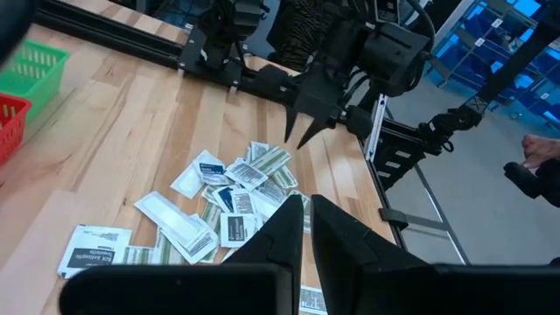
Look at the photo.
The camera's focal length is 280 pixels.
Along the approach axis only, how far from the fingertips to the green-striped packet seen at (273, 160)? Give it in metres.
0.362 m.
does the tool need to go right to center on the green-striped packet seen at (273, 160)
No.
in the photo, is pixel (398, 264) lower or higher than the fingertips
Lower.
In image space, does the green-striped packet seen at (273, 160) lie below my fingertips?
No.
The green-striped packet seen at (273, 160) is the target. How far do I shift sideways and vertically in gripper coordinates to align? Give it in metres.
0.026 m left and 0.112 m down.
